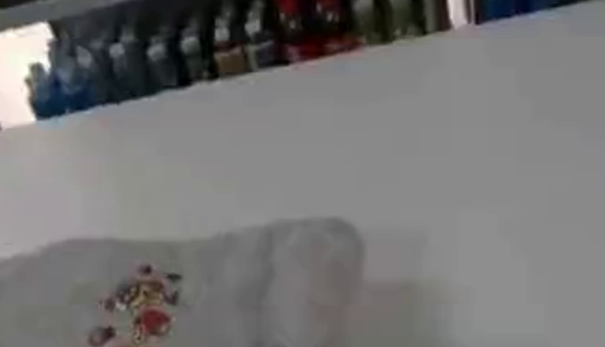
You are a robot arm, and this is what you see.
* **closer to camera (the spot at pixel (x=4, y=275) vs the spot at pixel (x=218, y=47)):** the spot at pixel (x=4, y=275)
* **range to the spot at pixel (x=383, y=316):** 25.7 cm
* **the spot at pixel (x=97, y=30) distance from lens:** 145.8 cm
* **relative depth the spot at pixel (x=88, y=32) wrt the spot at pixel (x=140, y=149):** 103.5 cm
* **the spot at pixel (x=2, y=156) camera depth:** 48.8 cm
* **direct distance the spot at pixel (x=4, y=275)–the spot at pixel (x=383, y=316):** 21.6 cm
